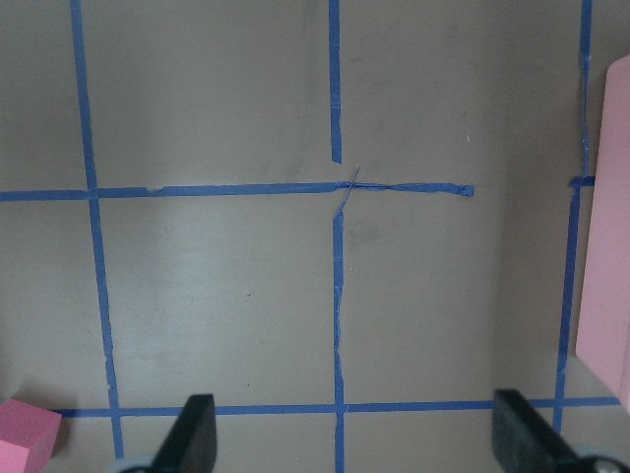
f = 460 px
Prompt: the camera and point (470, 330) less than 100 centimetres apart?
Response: Yes

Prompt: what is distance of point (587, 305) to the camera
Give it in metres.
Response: 0.459 metres

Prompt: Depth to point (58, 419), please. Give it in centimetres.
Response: 48.8 centimetres

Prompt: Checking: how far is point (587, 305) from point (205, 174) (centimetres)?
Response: 40.4 centimetres

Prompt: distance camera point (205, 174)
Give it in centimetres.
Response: 45.1 centimetres

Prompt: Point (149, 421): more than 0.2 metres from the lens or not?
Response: Yes

